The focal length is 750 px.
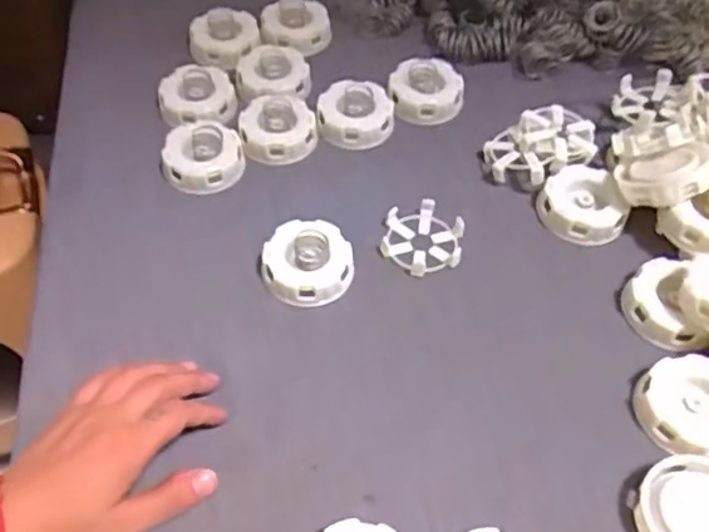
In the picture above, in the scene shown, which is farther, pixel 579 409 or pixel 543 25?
pixel 543 25

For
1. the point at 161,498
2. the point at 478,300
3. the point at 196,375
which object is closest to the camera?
the point at 161,498

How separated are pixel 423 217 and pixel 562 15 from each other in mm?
268

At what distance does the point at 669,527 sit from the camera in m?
0.420

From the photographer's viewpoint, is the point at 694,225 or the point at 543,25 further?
the point at 543,25

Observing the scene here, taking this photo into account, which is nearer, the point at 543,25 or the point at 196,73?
the point at 196,73

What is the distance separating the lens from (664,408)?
1.511 ft

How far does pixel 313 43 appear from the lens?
0.675 meters

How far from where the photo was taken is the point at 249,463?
441 mm

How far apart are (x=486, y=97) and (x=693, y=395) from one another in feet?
0.974

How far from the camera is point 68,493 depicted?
0.391m

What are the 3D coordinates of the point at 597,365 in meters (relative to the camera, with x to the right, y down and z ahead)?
(0.157, 0.064, 0.496)

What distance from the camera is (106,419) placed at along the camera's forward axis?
417 mm

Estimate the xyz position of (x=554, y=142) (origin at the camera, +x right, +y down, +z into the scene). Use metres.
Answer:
(0.151, -0.094, 0.583)

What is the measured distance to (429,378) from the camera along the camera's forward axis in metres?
0.485

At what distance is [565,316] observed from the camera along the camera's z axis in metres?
0.520

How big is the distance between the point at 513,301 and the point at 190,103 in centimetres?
30.1

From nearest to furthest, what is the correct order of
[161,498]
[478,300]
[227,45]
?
[161,498], [478,300], [227,45]

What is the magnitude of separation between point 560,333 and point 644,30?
11.81 inches

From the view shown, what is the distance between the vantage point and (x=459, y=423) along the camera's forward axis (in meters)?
0.467

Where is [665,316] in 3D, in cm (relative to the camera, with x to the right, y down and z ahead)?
(20.3, 3.3, 50.5)

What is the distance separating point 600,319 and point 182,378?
28.0cm

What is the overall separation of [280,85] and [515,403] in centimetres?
31.9
